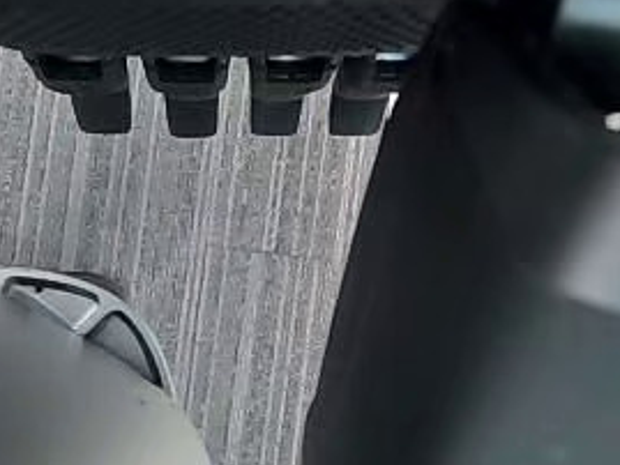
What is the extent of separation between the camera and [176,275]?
0.594 m

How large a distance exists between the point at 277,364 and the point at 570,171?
0.580 m

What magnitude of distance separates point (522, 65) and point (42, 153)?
1.929 feet

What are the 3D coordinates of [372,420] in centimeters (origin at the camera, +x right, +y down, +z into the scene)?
(0.5, 1.6, 5.8)

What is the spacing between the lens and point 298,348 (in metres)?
0.611

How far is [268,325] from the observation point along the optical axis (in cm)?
60.7

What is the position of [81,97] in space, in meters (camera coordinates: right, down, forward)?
(-0.043, -0.026, 0.128)

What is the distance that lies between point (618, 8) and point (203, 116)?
0.365 feet

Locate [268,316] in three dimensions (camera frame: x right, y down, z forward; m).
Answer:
(-0.036, 0.075, 0.608)

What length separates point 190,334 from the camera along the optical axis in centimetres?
59.4

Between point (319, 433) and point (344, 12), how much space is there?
0.137 ft

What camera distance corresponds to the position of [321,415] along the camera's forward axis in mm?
72

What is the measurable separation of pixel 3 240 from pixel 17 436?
1.687 ft

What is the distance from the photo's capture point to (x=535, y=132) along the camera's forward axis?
0.144ft

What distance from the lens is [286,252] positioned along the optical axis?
0.615m

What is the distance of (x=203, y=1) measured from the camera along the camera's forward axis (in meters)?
0.062

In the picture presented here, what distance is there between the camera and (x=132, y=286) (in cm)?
58.6
